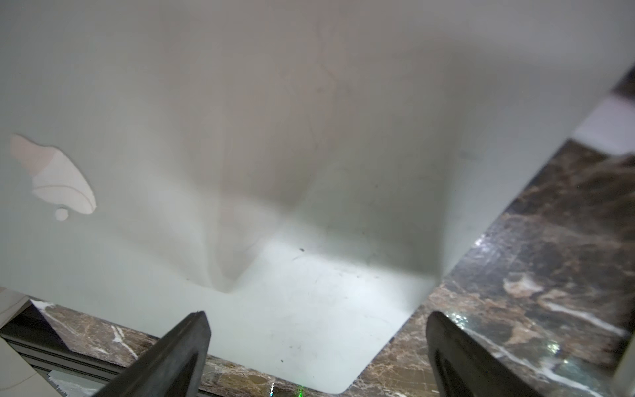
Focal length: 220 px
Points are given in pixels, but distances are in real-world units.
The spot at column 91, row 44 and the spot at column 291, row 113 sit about 0.057 m from each other.
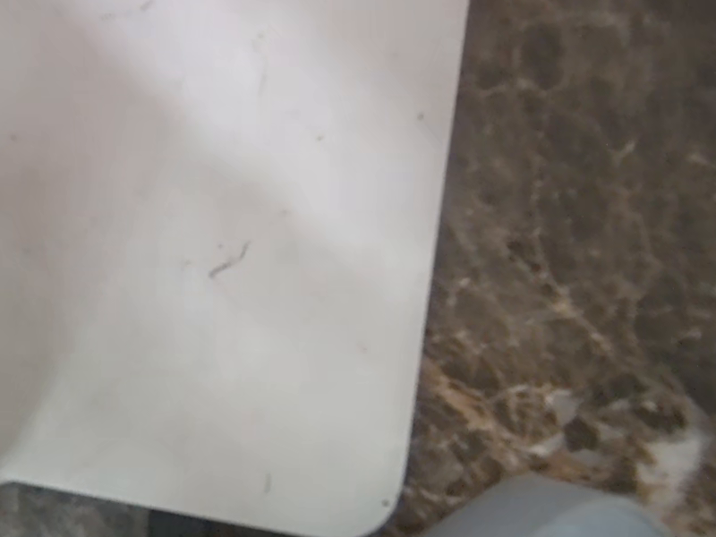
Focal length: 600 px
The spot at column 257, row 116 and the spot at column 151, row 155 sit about 0.018 m from each other.
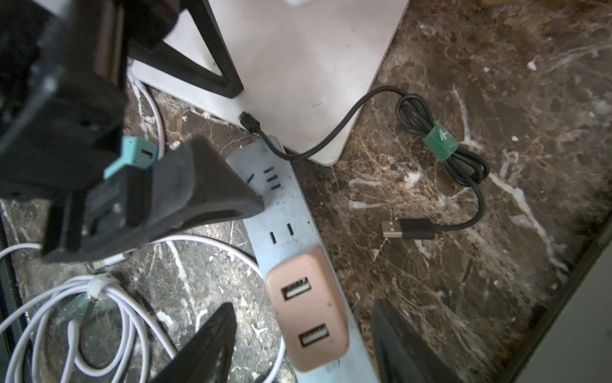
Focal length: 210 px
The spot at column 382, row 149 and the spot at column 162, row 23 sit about 0.148 m from each other.
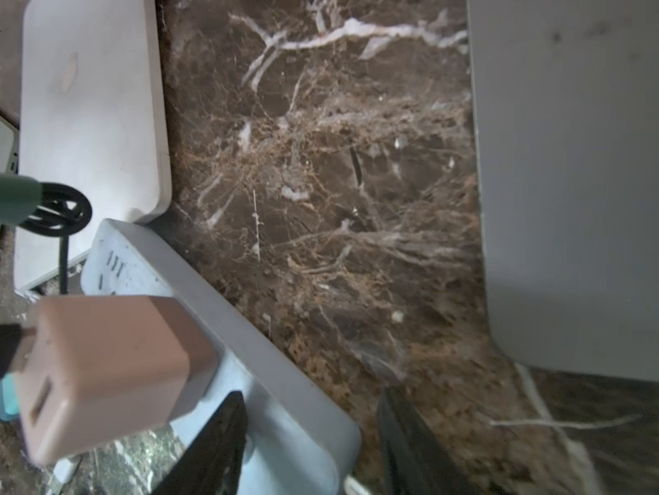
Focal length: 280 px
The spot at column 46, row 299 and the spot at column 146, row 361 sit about 0.034 m from each other.
